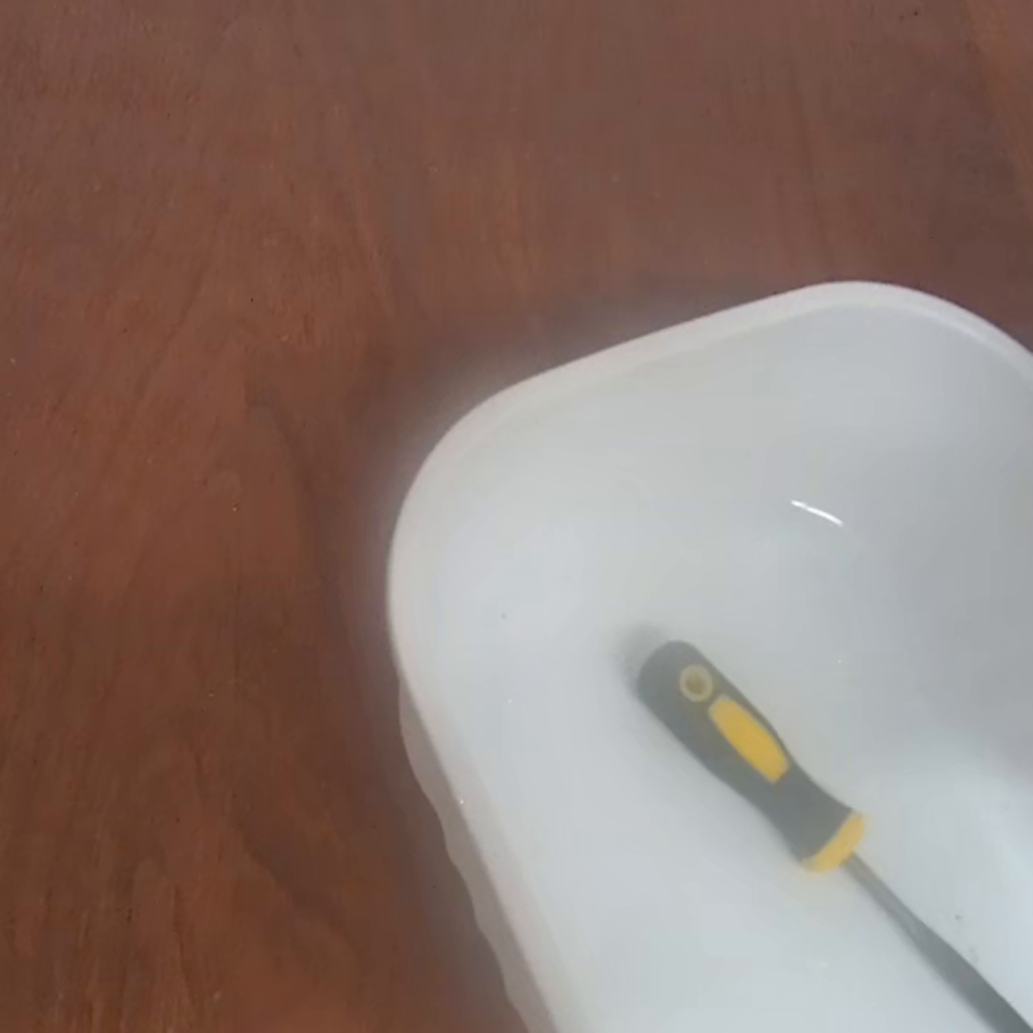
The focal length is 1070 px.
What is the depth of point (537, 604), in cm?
27.0
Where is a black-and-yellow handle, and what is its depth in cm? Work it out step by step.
Position in the image: (685, 688)
Opposite edges: (649, 656), (850, 856)
Size in pixels = sqrt((850 - 649)^2 + (856 - 656)^2) = 284 px
Actual size ≈ 6.6 cm
Depth = focal length * actual size / size in pixels = 1070 * 6.6 / 284 = 24.9 cm
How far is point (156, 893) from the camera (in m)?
0.23
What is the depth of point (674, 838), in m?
0.26
